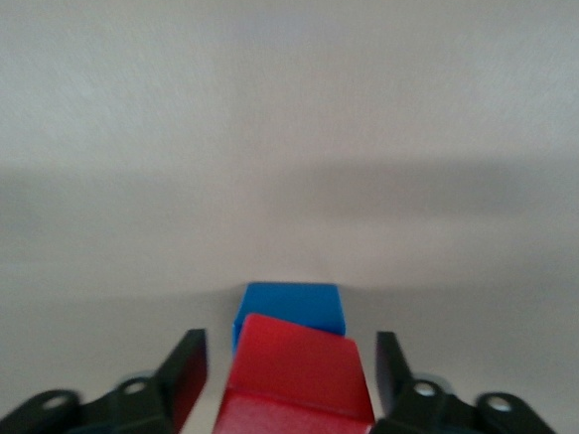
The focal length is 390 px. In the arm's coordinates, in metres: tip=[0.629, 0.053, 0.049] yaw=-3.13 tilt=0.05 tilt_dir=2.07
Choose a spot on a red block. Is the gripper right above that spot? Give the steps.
Red block: pixel (293, 376)
Going straight down, the gripper lands at: (295, 349)
Error right in the image: about 0.001 m
Error up in the image: about 0.006 m, after correcting for the viewing angle (in raw pixels, the point is below the landing spot)
Image right, in the arm's axes = (cos(yaw), sin(yaw)) = (cos(-3.13), sin(-3.13)) = (-1.000, -0.012)
Image up, in the arm's axes = (-sin(yaw), cos(yaw)) = (0.012, -1.000)
Move = error right * image right + error up * image up = 0.001 * (-1.000, -0.012) + 0.006 * (0.012, -1.000) = (-0.001, -0.006) m
Target = tip + move = (0.629, 0.053) + (-0.001, -0.006) = (0.628, 0.047) m
Length of the move = sqrt((-0.001)^2 + (-0.006)^2) = 0.006 m
Lined up (within 0.02 m)? 0.006 < 0.02, so yes
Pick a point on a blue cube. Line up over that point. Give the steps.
Blue cube: pixel (291, 310)
Going straight down, the gripper lands at: (295, 349)
Error right in the image: about -0.002 m
Error up in the image: about 0.007 m
Image right, in the arm's axes = (cos(yaw), sin(yaw)) = (cos(-3.13), sin(-3.13)) = (-1.000, -0.012)
Image up, in the arm's axes = (-sin(yaw), cos(yaw)) = (0.012, -1.000)
Move = error right * image right + error up * image up = -0.002 * (-1.000, -0.012) + 0.007 * (0.012, -1.000) = (0.002, -0.007) m
Target = tip + move = (0.629, 0.053) + (0.002, -0.007) = (0.631, 0.046) m
Length of the move = sqrt(0.002^2 + (-0.007)^2) = 0.007 m
Lined up before moving (within 0.02 m)? 0.007 < 0.02, so yes
